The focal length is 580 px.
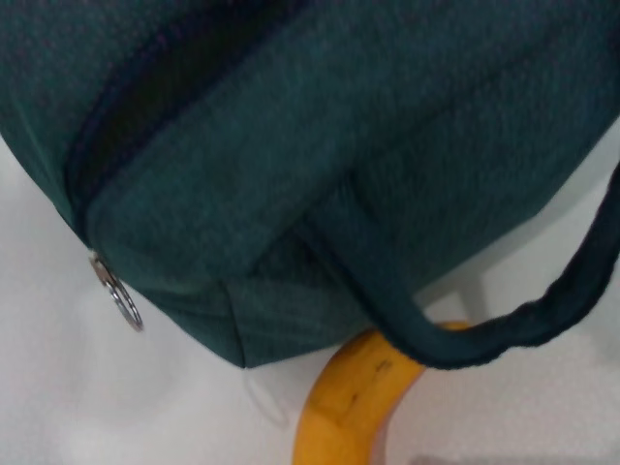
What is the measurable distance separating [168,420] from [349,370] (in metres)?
0.108

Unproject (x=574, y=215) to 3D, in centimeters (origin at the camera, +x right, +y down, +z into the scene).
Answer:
(14.0, -1.0, 32.0)

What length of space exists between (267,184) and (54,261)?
0.244m

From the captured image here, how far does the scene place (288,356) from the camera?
27.7 centimetres

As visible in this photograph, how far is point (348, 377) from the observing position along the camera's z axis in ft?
0.880

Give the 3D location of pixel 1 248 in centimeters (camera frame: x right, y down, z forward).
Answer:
(-19.4, 0.9, 36.4)

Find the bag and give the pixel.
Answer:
(292, 126)

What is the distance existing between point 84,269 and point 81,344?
1.77 inches

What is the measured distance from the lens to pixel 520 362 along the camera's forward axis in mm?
298

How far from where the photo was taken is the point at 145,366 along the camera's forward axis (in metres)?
0.323

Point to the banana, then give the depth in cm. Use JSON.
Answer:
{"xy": [349, 406], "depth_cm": 26.4}

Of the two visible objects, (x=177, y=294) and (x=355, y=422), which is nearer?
(x=177, y=294)

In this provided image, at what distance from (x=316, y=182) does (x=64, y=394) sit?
0.235 m

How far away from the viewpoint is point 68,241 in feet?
1.178

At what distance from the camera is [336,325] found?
240 mm

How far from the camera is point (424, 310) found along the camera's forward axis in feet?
1.024

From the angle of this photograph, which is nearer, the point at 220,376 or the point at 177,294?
the point at 177,294

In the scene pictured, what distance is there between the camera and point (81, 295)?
34.4 centimetres
